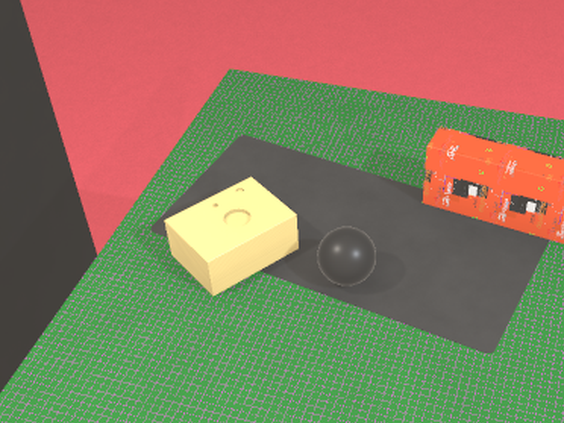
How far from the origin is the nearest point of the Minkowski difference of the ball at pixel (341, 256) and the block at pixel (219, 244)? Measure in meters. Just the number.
0.042
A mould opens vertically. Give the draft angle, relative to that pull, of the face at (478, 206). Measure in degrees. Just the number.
0
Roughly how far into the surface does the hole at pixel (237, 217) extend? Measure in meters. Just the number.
0.005
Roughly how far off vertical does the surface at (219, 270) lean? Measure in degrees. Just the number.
0
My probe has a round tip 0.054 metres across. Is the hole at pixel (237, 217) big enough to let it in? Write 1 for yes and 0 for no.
0
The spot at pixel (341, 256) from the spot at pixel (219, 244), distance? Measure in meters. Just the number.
0.139
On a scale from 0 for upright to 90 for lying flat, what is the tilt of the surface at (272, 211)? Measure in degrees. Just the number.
90
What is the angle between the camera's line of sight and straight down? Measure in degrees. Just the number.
49
